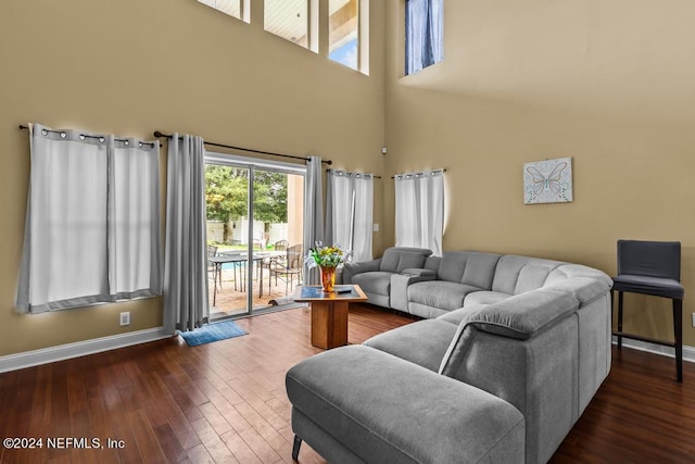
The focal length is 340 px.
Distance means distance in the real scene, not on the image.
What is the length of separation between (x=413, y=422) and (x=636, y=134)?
3.97 metres

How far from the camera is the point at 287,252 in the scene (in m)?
5.05

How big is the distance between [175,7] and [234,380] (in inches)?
161

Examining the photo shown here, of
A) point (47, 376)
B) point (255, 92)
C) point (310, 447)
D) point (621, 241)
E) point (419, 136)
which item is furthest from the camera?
point (419, 136)

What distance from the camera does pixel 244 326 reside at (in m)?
4.15

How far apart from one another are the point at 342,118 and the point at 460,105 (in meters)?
1.86

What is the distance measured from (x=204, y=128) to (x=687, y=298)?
5435mm

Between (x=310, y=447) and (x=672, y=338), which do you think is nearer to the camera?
(x=310, y=447)

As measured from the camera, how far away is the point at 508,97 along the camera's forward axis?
4500 millimetres

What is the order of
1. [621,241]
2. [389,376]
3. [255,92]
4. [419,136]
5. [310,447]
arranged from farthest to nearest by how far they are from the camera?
[419,136]
[255,92]
[621,241]
[310,447]
[389,376]

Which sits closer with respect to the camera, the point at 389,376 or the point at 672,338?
the point at 389,376

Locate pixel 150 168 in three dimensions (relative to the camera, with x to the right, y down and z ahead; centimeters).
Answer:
(-214, -68, 364)

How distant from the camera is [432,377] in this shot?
147 centimetres

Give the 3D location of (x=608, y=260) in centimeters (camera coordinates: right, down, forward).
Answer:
(287, 31, 370)

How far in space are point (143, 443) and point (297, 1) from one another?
5.92m

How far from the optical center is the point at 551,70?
13.5ft

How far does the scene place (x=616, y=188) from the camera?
11.9ft

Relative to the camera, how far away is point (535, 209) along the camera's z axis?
14.0ft

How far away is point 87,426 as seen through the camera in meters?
2.16

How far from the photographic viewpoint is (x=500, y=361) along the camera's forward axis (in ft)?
4.85

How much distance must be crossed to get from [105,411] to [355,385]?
2.01 meters

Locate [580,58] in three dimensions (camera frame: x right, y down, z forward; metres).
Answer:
(2.68, -2.00, 3.88)

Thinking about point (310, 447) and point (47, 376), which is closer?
point (310, 447)
